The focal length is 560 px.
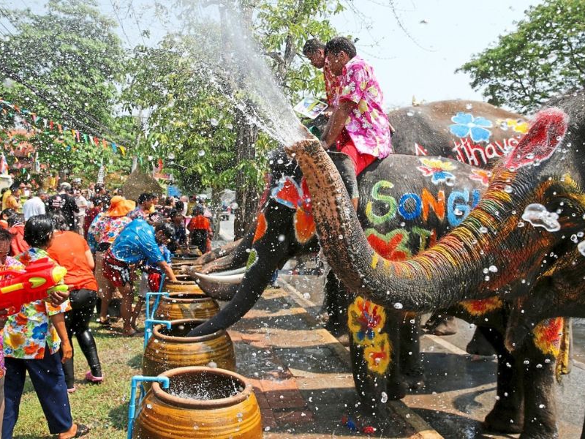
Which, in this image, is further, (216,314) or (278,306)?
(278,306)

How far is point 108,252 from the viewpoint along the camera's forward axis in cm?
662

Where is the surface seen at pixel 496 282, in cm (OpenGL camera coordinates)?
(82, -25, -225)

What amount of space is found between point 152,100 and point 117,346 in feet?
11.2

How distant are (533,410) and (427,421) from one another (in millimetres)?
943

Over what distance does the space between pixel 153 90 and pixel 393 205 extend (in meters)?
4.91

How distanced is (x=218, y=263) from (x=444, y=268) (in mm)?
3407

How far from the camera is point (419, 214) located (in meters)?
4.06

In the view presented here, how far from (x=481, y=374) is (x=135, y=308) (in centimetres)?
391

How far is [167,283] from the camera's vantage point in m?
5.73

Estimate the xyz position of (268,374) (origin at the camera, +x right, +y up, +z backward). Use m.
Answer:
(-0.21, -1.39, -5.03)

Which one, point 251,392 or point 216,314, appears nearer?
point 251,392

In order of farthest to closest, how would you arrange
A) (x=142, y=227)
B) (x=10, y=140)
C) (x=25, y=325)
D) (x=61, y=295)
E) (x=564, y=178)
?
(x=10, y=140) > (x=142, y=227) > (x=25, y=325) > (x=61, y=295) > (x=564, y=178)

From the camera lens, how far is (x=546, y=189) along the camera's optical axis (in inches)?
87.0

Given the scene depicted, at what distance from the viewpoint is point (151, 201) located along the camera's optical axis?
7327 mm

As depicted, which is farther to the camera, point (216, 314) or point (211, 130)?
point (211, 130)

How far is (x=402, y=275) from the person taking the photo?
2133mm

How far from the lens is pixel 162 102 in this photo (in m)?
7.79

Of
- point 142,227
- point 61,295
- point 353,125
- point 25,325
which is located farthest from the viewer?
point 142,227

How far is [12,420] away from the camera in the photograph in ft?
10.9

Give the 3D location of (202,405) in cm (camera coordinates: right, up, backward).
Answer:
(-37, -77, -233)

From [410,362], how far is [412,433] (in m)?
1.51

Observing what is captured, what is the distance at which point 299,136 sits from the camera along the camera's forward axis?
2029 mm
